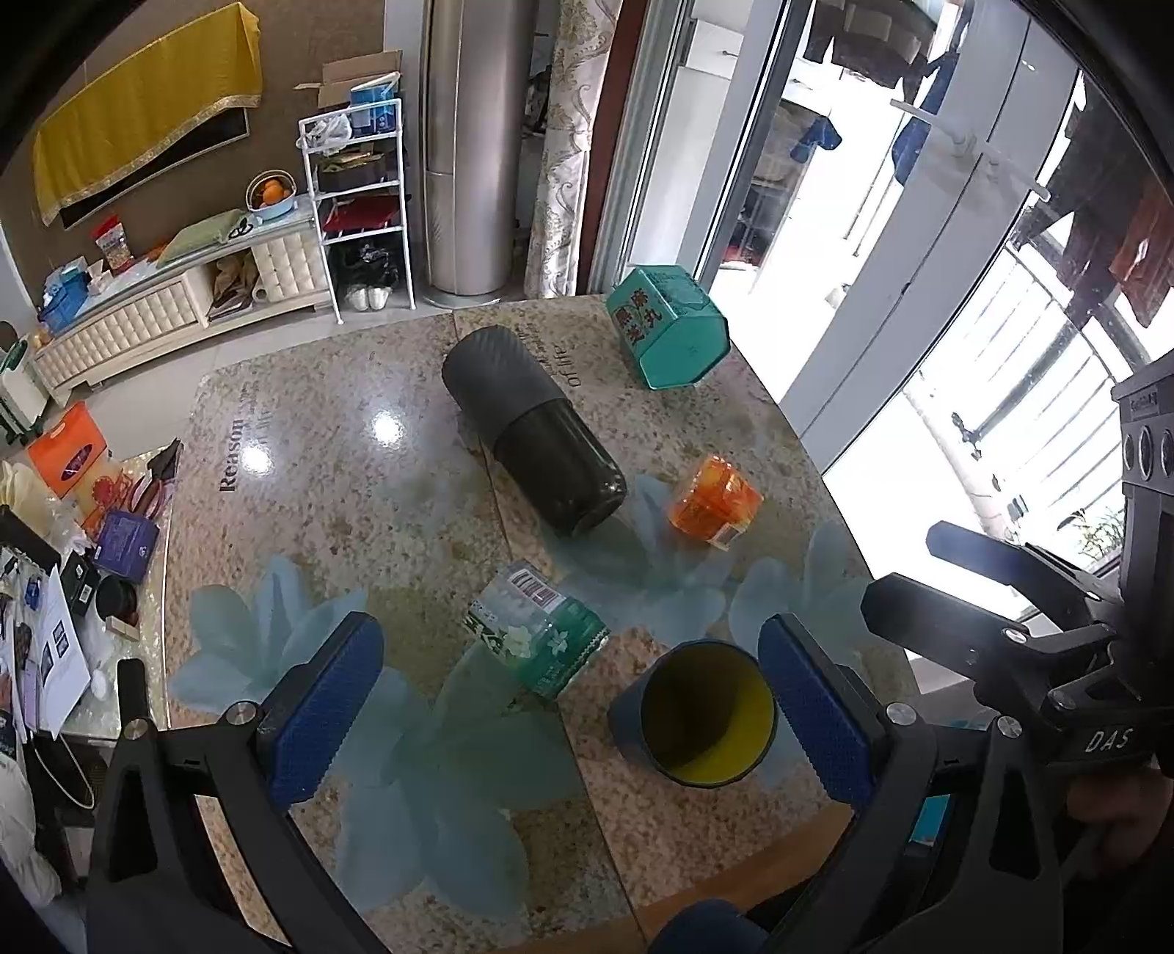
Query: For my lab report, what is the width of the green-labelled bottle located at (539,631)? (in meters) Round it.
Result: 0.07 meters.
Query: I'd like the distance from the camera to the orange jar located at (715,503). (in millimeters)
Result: 320 millimeters.
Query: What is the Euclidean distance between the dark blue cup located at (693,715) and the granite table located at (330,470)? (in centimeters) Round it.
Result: 35 centimeters.
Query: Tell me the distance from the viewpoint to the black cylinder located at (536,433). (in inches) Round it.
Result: 13 inches.
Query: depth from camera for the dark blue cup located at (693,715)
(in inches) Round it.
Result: 11 inches.
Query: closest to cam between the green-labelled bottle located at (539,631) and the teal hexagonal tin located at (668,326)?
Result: The green-labelled bottle.
